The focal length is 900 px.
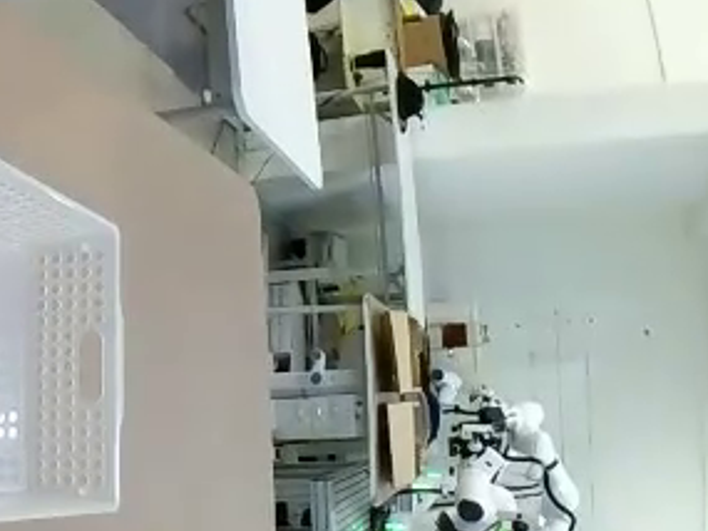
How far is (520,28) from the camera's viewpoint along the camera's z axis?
14.194 ft

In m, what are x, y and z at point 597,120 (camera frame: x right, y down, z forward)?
(1.192, -0.704, 4.252)

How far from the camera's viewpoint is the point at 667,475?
478.5cm

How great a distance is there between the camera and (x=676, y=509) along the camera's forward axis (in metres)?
4.763

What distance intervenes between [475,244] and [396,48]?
143.5cm

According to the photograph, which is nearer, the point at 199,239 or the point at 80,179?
the point at 80,179

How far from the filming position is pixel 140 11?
2.679 m

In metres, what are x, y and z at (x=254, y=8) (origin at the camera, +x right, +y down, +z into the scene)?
(-0.153, -0.429, 1.459)

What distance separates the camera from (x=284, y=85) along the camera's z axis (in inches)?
61.40

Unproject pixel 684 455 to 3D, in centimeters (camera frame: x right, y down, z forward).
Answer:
(188.4, 100.7, 477.6)

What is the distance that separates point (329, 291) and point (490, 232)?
136.9 cm

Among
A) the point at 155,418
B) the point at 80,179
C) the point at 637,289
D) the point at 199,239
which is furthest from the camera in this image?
the point at 637,289

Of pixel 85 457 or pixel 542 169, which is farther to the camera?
pixel 542 169

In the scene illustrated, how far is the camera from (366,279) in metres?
3.934

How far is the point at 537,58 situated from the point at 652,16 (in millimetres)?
629

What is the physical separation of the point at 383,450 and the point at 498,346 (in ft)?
8.059

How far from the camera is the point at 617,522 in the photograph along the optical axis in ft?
15.813

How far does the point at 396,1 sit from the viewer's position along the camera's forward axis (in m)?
3.899

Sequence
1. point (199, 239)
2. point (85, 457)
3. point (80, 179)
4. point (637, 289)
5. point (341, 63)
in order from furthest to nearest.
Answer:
point (637, 289)
point (341, 63)
point (199, 239)
point (80, 179)
point (85, 457)

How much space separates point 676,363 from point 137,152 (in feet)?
13.914

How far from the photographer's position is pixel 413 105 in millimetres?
3853

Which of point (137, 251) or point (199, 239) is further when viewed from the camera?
point (199, 239)

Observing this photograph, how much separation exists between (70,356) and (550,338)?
14.342 feet
